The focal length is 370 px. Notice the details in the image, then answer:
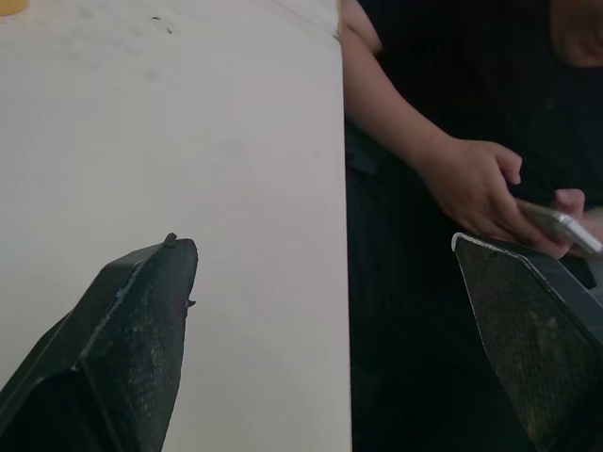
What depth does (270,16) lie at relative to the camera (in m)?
0.334

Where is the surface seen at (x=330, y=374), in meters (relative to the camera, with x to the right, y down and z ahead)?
(0.012, 0.064, 0.159)

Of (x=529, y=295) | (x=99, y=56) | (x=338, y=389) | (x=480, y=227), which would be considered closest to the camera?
(x=529, y=295)

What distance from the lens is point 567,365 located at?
60 millimetres

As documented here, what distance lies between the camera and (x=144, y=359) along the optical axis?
0.066 meters

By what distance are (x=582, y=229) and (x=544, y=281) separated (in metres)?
0.406

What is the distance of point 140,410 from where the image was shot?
0.208 ft

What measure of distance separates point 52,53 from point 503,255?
226 millimetres

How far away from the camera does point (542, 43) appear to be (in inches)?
18.57

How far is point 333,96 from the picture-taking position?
308 mm

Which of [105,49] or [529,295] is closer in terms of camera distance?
[529,295]

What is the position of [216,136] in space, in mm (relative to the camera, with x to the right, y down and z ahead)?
(-49, -51, 212)

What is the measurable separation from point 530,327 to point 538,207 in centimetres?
40.6

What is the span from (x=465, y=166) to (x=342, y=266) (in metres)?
0.317

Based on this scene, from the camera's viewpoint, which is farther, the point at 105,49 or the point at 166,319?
the point at 105,49

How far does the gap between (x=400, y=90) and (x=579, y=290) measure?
22.51 inches

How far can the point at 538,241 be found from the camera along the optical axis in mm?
410

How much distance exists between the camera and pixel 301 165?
235mm

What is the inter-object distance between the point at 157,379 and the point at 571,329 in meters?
0.073

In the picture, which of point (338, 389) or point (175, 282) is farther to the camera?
point (338, 389)

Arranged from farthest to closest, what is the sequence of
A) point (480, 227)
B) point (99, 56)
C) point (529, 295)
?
point (480, 227)
point (99, 56)
point (529, 295)

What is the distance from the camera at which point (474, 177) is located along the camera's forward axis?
443 mm

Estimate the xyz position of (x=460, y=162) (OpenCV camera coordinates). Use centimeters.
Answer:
(19.3, -7.7, 45.1)
